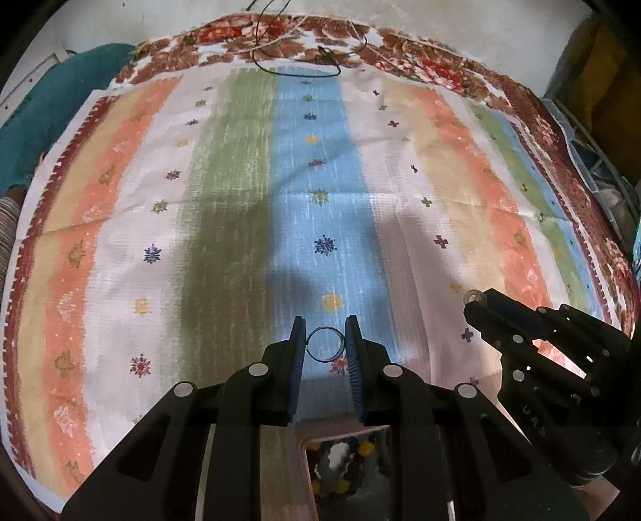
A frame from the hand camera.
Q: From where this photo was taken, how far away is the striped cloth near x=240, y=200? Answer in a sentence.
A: I'd say 257 millimetres.
